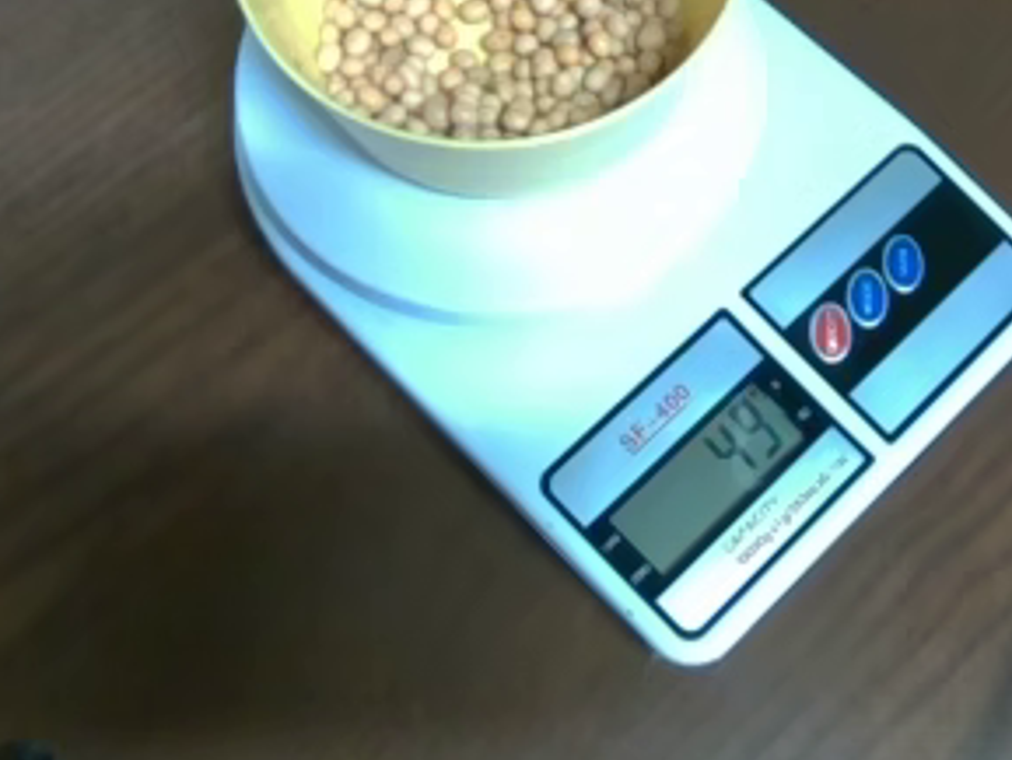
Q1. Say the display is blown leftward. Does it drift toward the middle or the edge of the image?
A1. the middle

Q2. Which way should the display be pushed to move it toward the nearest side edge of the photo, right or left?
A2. right

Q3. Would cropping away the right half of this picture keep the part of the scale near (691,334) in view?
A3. no

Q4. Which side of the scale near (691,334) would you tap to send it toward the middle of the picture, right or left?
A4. right

